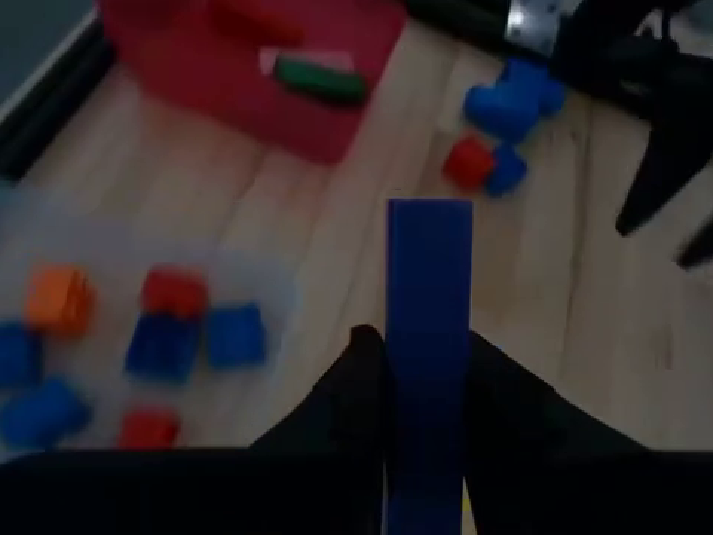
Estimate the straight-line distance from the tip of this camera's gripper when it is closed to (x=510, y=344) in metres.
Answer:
0.248

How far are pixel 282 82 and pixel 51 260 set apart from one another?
197 millimetres

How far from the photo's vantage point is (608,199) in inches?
16.15

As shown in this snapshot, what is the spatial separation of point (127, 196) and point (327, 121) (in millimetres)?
142

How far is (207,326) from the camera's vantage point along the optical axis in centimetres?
28.3

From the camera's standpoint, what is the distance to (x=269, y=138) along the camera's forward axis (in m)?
0.359

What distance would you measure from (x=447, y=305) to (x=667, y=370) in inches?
14.05

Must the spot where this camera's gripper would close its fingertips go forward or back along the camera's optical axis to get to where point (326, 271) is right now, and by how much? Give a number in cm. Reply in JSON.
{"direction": "forward", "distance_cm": 22.3}

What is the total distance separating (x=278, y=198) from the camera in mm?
348

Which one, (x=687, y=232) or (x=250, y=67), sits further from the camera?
(x=687, y=232)

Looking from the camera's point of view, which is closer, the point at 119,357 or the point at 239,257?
the point at 119,357

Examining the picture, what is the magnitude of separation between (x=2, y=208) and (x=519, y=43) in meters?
0.429

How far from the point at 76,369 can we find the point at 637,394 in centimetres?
37.0

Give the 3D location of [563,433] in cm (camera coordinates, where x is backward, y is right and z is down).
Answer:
(-6.0, 2.7, 2.1)

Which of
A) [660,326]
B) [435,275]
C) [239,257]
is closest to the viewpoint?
[435,275]

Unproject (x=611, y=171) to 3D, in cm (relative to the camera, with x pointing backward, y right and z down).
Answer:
(-42.5, 23.2, -8.7)

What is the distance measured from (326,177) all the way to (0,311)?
21.8 centimetres

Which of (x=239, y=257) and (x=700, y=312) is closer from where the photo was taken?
(x=239, y=257)

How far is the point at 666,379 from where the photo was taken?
348mm

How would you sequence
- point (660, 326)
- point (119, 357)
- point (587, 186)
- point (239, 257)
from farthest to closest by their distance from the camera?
point (587, 186)
point (660, 326)
point (239, 257)
point (119, 357)

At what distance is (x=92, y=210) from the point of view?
31.7 centimetres

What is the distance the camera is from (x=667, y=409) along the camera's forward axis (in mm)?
338

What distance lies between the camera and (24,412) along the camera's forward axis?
23.5cm

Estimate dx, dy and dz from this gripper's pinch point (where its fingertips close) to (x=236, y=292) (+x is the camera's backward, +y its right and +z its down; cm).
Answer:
(-20.5, -9.2, -0.4)

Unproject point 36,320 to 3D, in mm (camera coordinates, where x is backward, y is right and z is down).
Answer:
(-253, -164, 27)

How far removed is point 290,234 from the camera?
0.338 metres

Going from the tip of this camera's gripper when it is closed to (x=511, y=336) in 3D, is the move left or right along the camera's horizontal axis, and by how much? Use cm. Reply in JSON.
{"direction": "right", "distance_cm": 9.6}
